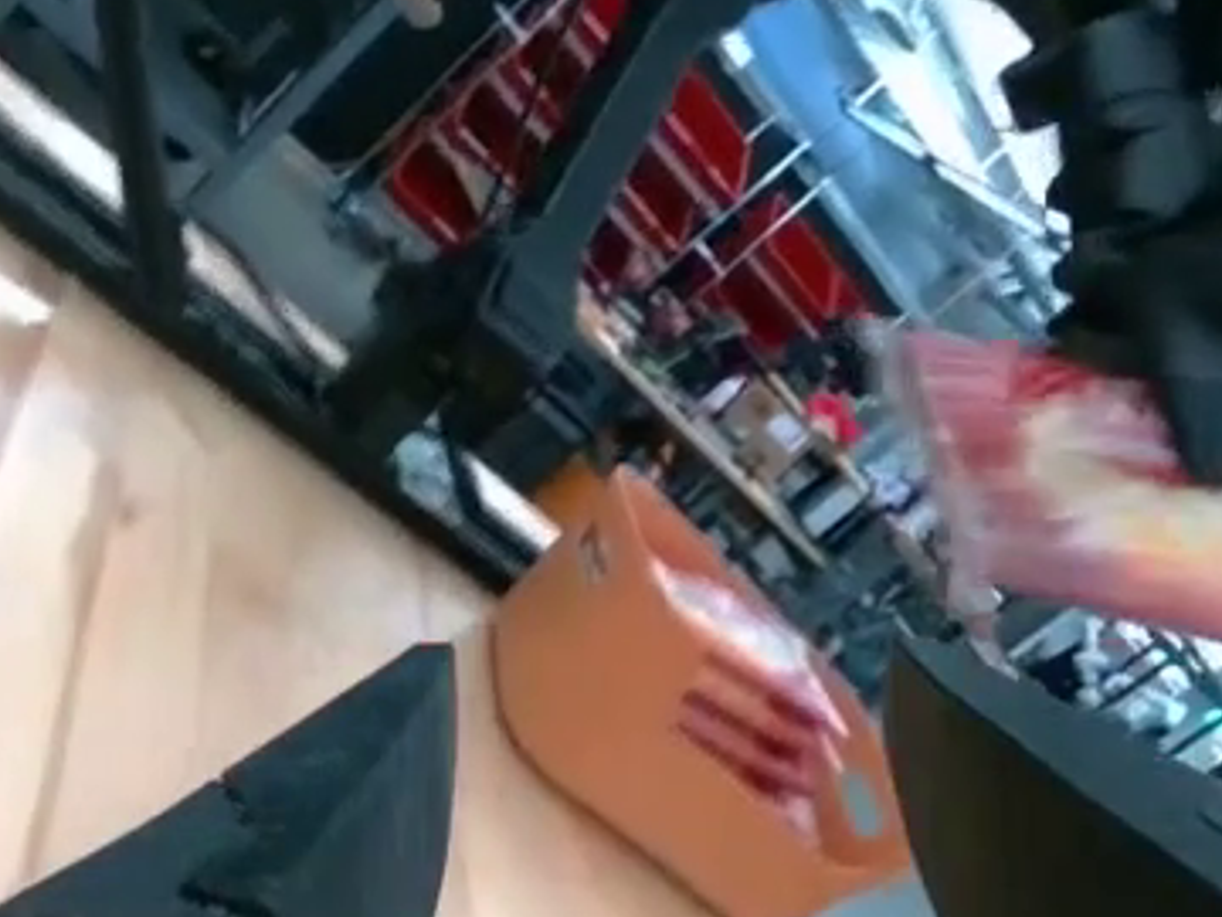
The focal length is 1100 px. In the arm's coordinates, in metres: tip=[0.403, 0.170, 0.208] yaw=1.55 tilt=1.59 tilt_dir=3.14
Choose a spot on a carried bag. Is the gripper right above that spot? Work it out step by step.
Carried bag: pixel (1159, 514)
Where the gripper would land: below the image
Error right in the image ≈ 0.153 m
Error up in the image ≈ 0.198 m
Image right, in the arm's axes = (cos(yaw), sin(yaw)) = (cos(1.55), sin(1.55)) = (0.021, 1.000)
Image up, in the arm's axes = (-sin(yaw), cos(yaw)) = (-1.000, 0.021)
Move = error right · image right + error up · image up = 0.153 · (0.021, 1.000) + 0.198 · (-1.000, 0.021) = (-0.195, 0.157) m
New position = tip + move = (0.403, 0.170) + (-0.195, 0.157) = (0.208, 0.327) m
Distance to move = √((-0.195)² + 0.157²) = 0.250 m
Lined up (within 0.02 m)? 0.250 ≥ 0.02, so no
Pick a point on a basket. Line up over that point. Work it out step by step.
Basket: pixel (667, 704)
Where the gripper would land: below the image
Error right in the image ≈ 0.180 m
Error up in the image ≈ 0.375 m
Image right, in the arm's axes = (cos(yaw), sin(yaw)) = (cos(1.55), sin(1.55)) = (0.021, 1.000)
Image up, in the arm's axes = (-sin(yaw), cos(yaw)) = (-1.000, 0.021)
Move = error right · image right + error up · image up = 0.180 · (0.021, 1.000) + 0.375 · (-1.000, 0.021) = (-0.371, 0.188) m
New position = tip + move = (0.403, 0.170) + (-0.371, 0.188) = (0.032, 0.358) m
Distance to move = √((-0.371)² + 0.188²) = 0.416 m
Lined up before the move (within 0.02 m)? 0.416 ≥ 0.02, so no
